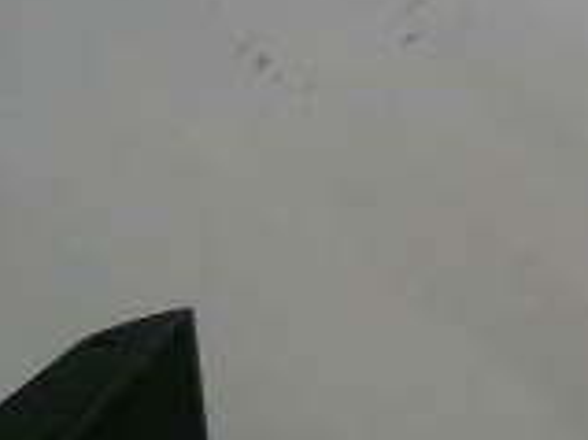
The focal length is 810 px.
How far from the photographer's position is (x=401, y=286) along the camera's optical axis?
27.7 centimetres

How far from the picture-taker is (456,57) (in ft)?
0.96

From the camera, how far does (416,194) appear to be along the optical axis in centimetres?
28.5

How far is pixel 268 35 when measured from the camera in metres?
0.33

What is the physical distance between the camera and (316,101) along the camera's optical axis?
0.31 meters

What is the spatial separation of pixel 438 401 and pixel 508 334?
0.106 feet

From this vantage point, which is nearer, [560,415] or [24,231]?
[560,415]

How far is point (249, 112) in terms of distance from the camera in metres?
0.32

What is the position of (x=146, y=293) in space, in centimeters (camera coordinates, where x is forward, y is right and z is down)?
(31.1, -5.2, 2.8)

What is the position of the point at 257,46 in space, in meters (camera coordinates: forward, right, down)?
(0.325, -0.012, -0.066)

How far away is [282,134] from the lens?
310 millimetres

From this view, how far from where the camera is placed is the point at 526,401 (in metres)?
0.25

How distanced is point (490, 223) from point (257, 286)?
3.39 inches

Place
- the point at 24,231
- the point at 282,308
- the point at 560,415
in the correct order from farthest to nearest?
1. the point at 24,231
2. the point at 282,308
3. the point at 560,415

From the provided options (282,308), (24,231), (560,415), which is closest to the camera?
(560,415)

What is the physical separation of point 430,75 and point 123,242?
0.424 feet

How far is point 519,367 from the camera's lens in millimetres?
255

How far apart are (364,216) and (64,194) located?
119 millimetres

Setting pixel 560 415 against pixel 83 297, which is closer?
pixel 560 415

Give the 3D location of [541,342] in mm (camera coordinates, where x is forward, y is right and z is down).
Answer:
(255, 81, 40)

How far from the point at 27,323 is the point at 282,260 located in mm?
100

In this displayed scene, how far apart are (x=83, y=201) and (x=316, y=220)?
0.09 m
